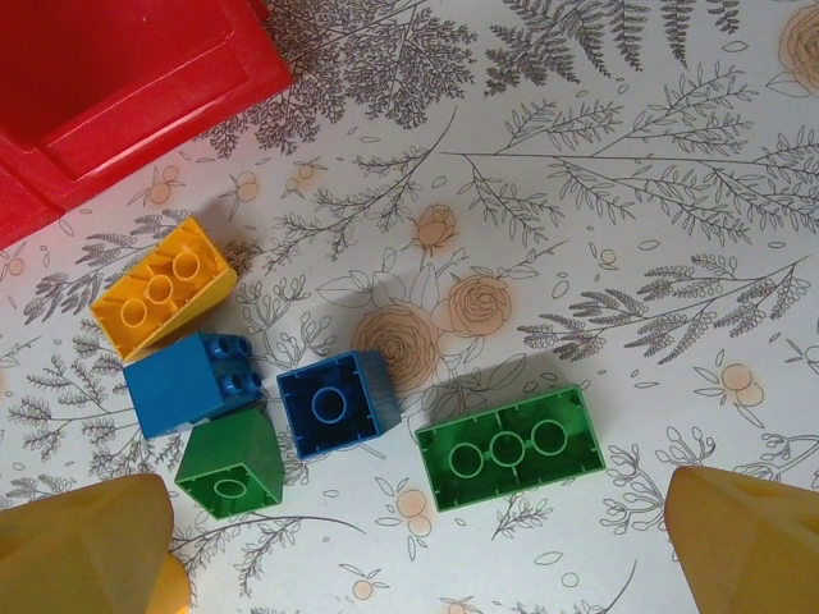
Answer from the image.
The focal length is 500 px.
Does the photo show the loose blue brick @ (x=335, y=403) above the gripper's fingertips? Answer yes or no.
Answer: yes
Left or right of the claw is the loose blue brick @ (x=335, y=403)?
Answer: left
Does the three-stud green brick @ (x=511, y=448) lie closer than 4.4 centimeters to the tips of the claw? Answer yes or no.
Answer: no
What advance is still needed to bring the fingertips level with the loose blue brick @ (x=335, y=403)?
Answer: 8.4 centimeters
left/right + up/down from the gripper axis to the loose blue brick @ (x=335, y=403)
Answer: left 2.9 centimeters and down 4.0 centimeters
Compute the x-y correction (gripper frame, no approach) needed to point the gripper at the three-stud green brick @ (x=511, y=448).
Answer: right 3.7 centimeters and down 5.8 centimeters
